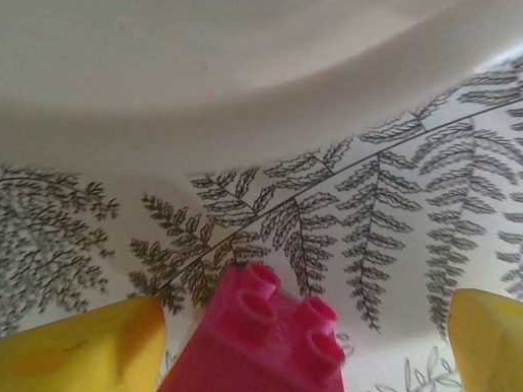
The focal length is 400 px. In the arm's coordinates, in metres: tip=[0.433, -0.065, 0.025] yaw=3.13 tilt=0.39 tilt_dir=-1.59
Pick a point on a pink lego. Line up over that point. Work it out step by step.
Pink lego: at (256, 344)
Spot straight below the gripper: (306, 312)
Offset right in the image ≈ -0.010 m
Offset up in the image ≈ 0.002 m
Image right, in the arm's axes = (cos(yaw), sin(yaw)) = (cos(3.13), sin(3.13)) = (-1.000, 0.012)
Image up, in the arm's axes = (-sin(yaw), cos(yaw)) = (-0.012, -1.000)
Move = offset right · image right + offset up · image up = -0.010 · (-1.000, 0.012) + 0.002 · (-0.012, -1.000) = (0.010, -0.002) m
Target = tip + move = (0.433, -0.065) + (0.010, -0.002) = (0.443, -0.067) m
Distance to move = √(0.010² + (-0.002)²) = 0.010 m
Lined up before moving (within 0.02 m)? 0.010 < 0.02, so yes
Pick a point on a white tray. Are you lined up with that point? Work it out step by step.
White tray: at (276, 46)
Spot straight below the gripper: (306, 312)
Offset right in the image ≈ -0.006 m
Offset up in the image ≈ 0.063 m
Image right, in the arm's axes = (cos(yaw), sin(yaw)) = (cos(3.13), sin(3.13)) = (-1.000, 0.012)
Image up, in the arm's axes = (-sin(yaw), cos(yaw)) = (-0.012, -1.000)
Move = offset right · image right + offset up · image up = -0.006 · (-1.000, 0.012) + 0.063 · (-0.012, -1.000) = (0.005, -0.063) m
Target = tip + move = (0.433, -0.065) + (0.005, -0.063) = (0.438, -0.128) m
Distance to move = √(0.005² + (-0.063)²) = 0.063 m
Lined up (within 0.02 m)? 0.063 ≥ 0.02, so no
